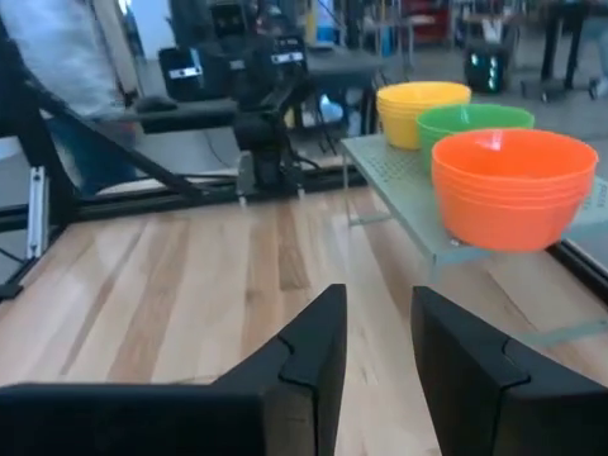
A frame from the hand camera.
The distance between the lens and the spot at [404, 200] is 40.1 cm.
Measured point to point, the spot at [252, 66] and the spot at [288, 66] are 5.8 cm apart.
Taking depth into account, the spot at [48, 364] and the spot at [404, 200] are 41.3 cm apart.
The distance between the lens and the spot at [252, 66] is 52.1 cm.
